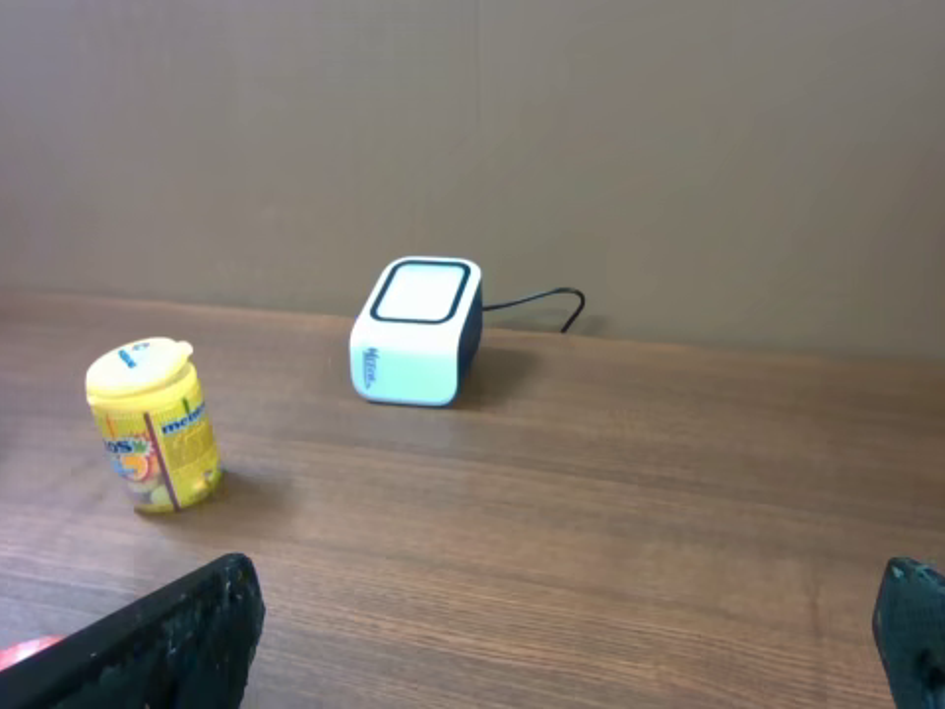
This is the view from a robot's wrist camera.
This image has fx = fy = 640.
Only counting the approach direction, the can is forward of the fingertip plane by 24.7cm.
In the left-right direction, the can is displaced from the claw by 24.4cm left.
